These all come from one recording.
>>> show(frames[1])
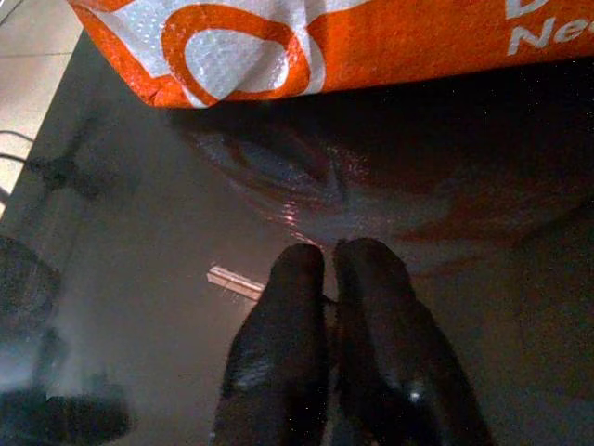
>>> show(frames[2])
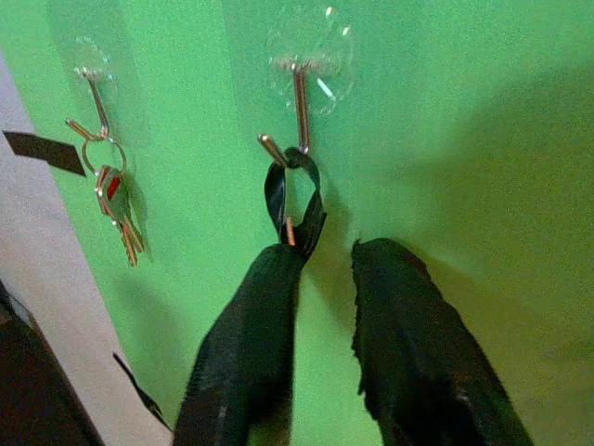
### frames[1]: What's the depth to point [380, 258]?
around 0.081 metres

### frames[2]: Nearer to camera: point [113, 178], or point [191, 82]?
point [191, 82]

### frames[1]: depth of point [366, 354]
around 0.062 metres

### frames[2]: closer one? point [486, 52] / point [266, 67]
point [486, 52]

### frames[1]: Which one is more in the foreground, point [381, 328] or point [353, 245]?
point [381, 328]

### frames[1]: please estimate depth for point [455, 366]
around 0.061 metres

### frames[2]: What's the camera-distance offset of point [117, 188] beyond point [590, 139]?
around 0.091 metres

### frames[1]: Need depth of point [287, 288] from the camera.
around 0.071 metres

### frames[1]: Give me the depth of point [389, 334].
around 0.062 metres

